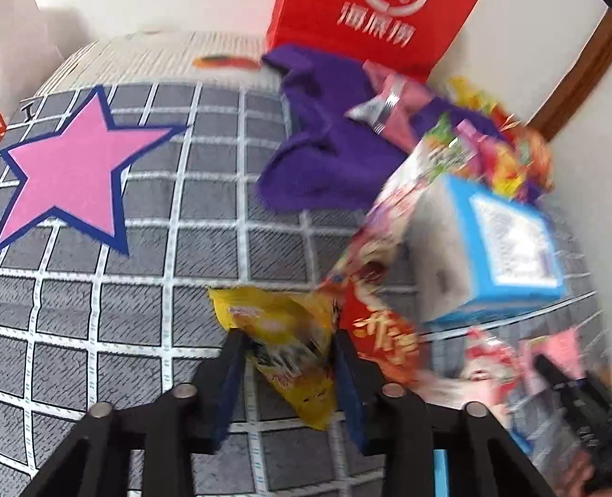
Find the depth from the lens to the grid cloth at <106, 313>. 12.2 cm
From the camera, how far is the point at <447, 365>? 17.0 cm
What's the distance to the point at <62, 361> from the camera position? 10.0 cm
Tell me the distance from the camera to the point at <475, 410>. 6.2 cm
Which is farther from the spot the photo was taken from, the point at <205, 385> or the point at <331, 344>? the point at <331, 344>
